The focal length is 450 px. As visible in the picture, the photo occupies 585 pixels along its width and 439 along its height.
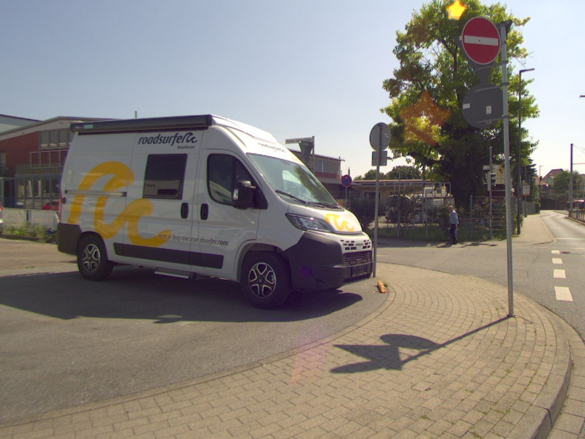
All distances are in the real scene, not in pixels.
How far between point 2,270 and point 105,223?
2.48m

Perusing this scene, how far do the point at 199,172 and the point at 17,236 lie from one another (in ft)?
47.0

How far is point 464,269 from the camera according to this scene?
11153mm

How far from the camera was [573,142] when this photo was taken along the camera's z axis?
5978cm

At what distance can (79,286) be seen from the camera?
23.8 feet

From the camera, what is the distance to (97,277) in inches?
304

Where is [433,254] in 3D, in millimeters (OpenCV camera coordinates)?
(4683, 1131, 14771)

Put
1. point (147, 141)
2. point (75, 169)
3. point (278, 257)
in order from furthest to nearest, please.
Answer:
1. point (75, 169)
2. point (147, 141)
3. point (278, 257)

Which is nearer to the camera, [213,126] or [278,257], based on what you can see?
[278,257]

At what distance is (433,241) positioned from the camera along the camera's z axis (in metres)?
20.2

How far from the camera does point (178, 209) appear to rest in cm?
680

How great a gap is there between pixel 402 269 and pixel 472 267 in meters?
1.99

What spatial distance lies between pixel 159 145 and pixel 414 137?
83.6 ft

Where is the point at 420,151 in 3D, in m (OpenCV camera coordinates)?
(8.56, -4.34, 29.48)

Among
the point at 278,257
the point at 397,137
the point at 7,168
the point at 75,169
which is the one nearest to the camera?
the point at 278,257

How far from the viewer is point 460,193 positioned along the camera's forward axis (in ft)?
93.5

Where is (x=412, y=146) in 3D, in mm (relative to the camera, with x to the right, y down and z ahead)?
(7909, -4638, 29127)

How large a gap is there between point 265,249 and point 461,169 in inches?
999

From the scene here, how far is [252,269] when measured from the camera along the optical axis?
6.10 m

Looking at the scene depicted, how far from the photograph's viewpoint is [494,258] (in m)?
13.6

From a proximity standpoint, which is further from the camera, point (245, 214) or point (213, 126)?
point (213, 126)

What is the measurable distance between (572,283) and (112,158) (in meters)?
8.94

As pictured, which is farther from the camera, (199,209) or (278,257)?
(199,209)
